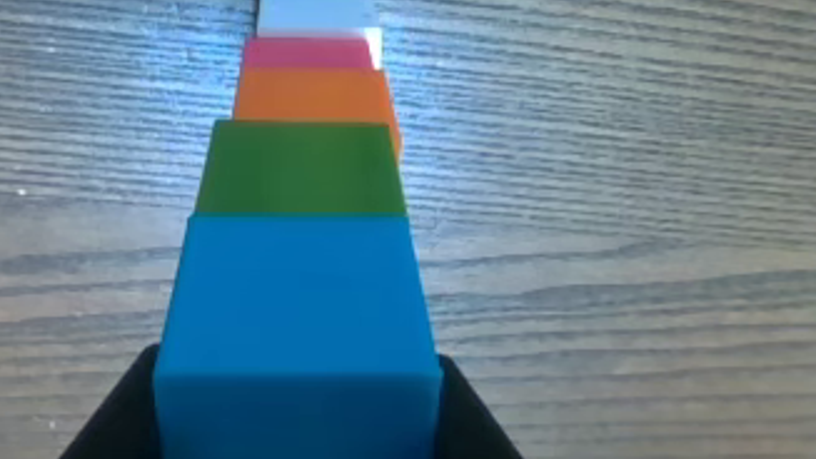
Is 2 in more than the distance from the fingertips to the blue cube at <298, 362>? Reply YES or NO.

YES

